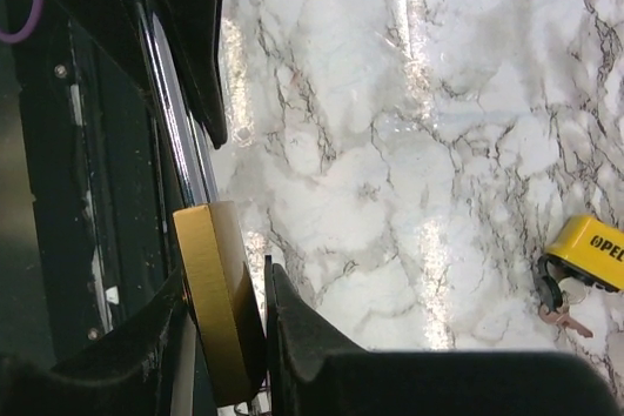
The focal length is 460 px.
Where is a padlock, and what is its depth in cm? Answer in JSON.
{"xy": [207, 228], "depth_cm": 10.2}
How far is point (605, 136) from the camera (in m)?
0.316
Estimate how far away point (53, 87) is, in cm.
40.9
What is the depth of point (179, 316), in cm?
10.3
